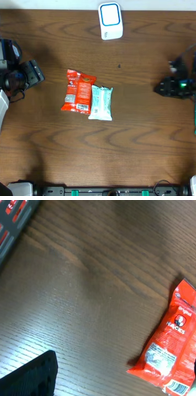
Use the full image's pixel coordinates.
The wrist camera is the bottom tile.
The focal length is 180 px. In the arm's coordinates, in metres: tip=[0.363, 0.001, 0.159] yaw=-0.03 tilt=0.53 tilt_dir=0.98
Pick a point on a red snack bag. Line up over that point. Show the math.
Red snack bag: at (181, 338)
Going straight down, the gripper lands at: (89, 319)
Error right in the picture ≈ 0.130 m
Error up in the picture ≈ -0.027 m
Picture right, in the arm's axes = (cos(yaw), sin(yaw)) = (cos(-0.03), sin(-0.03)) = (1.000, -0.030)
Picture up, in the arm's axes = (-sin(yaw), cos(yaw)) = (0.030, 1.000)
Move = error right × picture right + error up × picture up = 0.130 × (1.000, -0.030) + (-0.027) × (0.030, 1.000) = (0.129, -0.031) m
Target = tip + move = (0.363, 0.001) + (0.129, -0.031) = (0.492, -0.030) m
Length of the move = √(0.129² + (-0.031)²) = 0.133 m
Lined up before moving (within 0.02 m)? 0.133 ≥ 0.02, so no
